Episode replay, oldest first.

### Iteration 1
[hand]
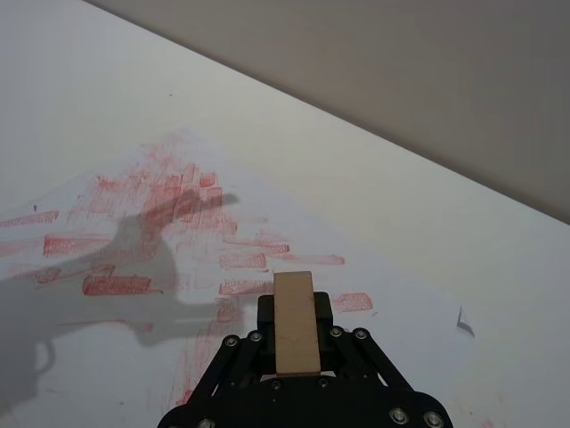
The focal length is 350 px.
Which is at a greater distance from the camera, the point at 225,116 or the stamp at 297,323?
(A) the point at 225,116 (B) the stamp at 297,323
(A) the point at 225,116
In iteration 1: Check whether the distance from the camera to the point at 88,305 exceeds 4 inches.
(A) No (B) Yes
(B) Yes
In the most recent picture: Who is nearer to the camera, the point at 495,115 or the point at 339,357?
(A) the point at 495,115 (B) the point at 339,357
(B) the point at 339,357

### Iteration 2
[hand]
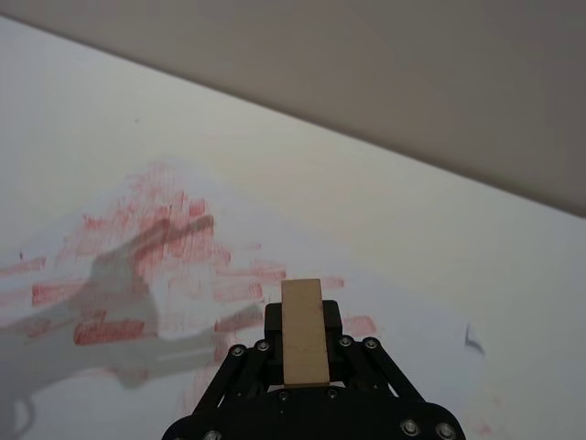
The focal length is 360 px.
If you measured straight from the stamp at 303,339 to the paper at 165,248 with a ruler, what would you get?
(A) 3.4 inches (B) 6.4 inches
(B) 6.4 inches

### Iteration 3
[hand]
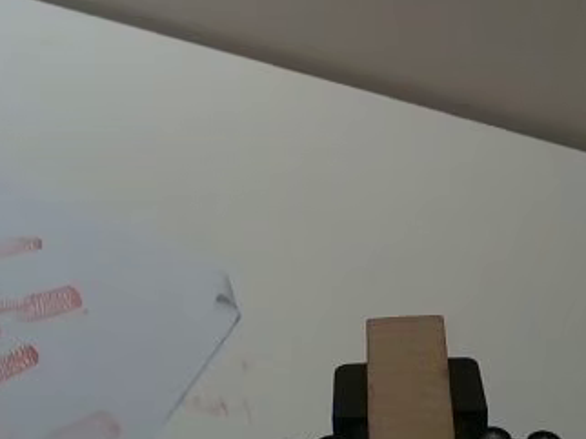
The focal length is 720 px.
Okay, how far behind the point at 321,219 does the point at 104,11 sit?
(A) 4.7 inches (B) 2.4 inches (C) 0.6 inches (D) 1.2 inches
(A) 4.7 inches
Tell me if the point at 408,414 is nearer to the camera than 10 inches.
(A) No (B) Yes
(B) Yes
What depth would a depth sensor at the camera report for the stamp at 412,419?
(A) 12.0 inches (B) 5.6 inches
(B) 5.6 inches
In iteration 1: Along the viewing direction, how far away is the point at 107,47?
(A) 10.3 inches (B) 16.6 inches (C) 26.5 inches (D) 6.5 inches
(B) 16.6 inches
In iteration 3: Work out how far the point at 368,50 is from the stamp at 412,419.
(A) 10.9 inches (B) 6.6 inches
(A) 10.9 inches
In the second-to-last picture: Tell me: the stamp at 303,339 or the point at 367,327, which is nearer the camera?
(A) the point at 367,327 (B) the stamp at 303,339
(B) the stamp at 303,339
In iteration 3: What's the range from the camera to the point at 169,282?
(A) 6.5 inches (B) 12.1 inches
(B) 12.1 inches
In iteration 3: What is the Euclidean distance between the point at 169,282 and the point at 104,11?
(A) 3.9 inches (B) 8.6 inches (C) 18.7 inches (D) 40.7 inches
(B) 8.6 inches
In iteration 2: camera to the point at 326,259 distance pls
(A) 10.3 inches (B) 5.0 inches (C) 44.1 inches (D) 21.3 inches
(A) 10.3 inches
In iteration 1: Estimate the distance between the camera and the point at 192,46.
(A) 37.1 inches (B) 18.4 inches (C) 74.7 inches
(B) 18.4 inches
